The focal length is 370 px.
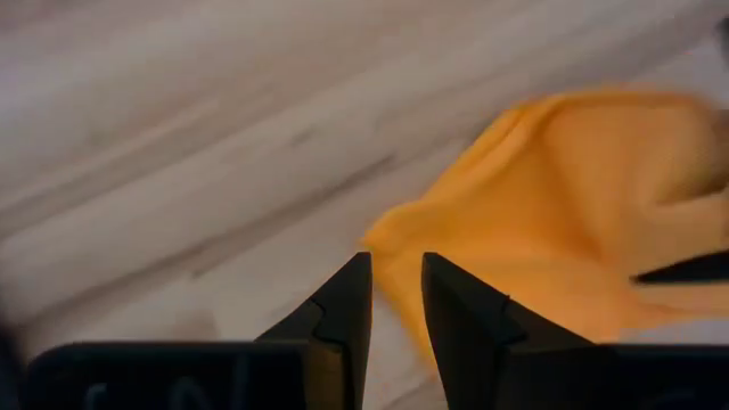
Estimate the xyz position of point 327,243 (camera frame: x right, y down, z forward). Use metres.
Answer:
(-0.026, 0.023, 0.242)

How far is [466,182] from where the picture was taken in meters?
0.252

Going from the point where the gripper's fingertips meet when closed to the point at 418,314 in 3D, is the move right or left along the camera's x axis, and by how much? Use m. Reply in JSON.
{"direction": "right", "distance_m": 0.024}

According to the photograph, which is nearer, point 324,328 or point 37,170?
point 324,328

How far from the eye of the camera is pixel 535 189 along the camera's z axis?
261mm

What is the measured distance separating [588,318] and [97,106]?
1.176 ft

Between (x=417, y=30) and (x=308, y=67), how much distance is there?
3.17 inches

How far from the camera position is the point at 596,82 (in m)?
0.272

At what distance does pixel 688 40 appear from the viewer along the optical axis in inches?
11.16

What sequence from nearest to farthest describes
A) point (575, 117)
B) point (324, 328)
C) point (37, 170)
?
1. point (324, 328)
2. point (37, 170)
3. point (575, 117)

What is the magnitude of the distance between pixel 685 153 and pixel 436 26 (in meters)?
0.200

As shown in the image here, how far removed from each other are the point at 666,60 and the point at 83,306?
1.450 ft

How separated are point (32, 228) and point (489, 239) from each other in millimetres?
287

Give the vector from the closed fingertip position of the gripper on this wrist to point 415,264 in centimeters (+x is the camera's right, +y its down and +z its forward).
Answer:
(2.2, 1.9, 13.9)

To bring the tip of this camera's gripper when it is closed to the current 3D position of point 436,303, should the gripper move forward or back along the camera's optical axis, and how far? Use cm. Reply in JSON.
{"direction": "back", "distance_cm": 2.1}

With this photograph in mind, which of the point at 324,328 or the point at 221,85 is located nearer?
the point at 324,328

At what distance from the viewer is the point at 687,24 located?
284 mm

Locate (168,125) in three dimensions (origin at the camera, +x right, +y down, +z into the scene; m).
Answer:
(-0.126, -0.052, 0.230)

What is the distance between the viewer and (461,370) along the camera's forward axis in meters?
0.075

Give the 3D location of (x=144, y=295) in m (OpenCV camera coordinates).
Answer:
(-0.138, 0.054, 0.225)

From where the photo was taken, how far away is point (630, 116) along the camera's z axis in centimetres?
26.7

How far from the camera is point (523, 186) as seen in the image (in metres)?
0.260

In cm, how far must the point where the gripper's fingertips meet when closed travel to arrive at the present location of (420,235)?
14.2

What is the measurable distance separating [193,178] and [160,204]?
2.6 cm

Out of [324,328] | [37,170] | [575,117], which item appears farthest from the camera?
[575,117]

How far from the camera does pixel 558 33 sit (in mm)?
269

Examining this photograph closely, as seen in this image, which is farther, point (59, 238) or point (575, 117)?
point (575, 117)
